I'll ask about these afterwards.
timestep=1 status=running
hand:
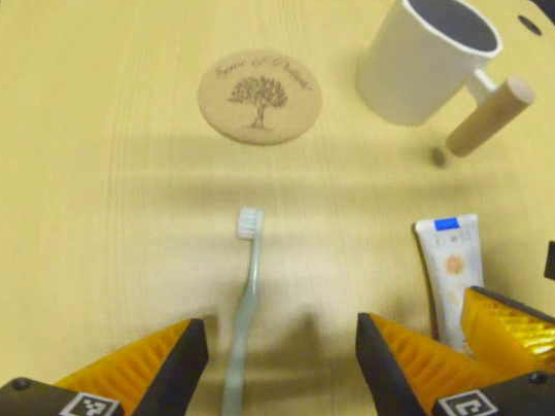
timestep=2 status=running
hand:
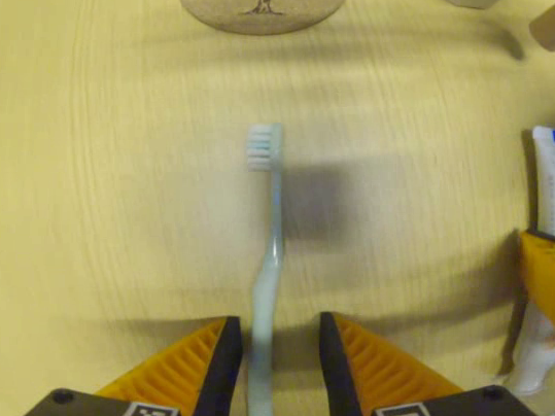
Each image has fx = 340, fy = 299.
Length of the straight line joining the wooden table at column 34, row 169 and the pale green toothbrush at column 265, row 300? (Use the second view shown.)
Close to 13.3cm.
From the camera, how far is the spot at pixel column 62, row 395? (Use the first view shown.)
It's about 6.8cm away.
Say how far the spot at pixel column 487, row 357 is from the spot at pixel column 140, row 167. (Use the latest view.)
I get 21.7cm.
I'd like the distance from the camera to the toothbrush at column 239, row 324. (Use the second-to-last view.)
Approximately 17.6cm.
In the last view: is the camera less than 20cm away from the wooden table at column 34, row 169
yes
